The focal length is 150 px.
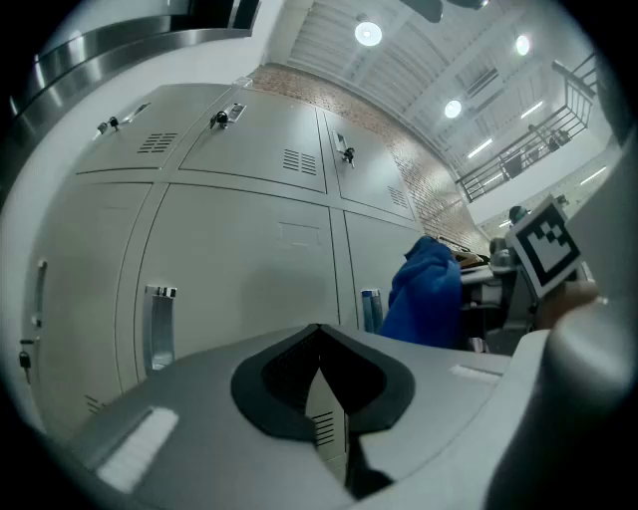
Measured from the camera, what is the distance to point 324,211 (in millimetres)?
254

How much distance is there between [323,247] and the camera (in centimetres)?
22.9

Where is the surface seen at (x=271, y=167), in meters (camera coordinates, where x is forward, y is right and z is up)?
(0.241, -0.085, 0.153)

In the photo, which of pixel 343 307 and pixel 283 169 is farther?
pixel 283 169

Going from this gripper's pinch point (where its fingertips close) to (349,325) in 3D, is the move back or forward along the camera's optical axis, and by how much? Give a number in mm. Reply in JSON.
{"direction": "forward", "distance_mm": 93}

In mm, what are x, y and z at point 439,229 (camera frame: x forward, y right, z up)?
(1863, 1757, 352)

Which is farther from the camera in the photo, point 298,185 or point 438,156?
point 438,156

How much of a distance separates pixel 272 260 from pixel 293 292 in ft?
0.162

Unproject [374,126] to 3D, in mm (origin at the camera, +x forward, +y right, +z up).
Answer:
(2499, 1149, 2686)

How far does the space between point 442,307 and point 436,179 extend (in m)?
3.959

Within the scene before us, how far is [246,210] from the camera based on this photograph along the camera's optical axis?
197 mm

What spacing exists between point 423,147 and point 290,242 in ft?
17.429

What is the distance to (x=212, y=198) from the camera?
18.1 centimetres

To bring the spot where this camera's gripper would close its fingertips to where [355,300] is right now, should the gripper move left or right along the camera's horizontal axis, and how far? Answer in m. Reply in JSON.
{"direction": "right", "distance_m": 0.047}

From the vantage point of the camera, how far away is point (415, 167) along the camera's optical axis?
2382 mm

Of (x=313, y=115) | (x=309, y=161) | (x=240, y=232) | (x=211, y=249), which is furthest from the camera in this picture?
(x=313, y=115)

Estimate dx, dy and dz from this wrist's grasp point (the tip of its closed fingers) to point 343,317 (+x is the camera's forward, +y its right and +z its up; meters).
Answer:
(0.094, 0.026, -0.038)

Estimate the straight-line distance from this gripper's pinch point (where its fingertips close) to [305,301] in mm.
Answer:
85

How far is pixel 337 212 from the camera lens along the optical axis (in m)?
0.266

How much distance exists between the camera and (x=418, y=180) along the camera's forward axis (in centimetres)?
217.4

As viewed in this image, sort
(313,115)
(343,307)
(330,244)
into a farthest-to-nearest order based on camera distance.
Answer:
1. (313,115)
2. (330,244)
3. (343,307)

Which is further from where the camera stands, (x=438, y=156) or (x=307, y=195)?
(x=438, y=156)

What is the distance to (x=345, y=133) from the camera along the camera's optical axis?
41.5 cm

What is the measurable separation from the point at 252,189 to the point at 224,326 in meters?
0.193

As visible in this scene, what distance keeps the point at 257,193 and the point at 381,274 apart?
250mm

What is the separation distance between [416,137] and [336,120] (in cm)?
515.2

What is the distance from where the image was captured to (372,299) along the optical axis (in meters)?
0.234
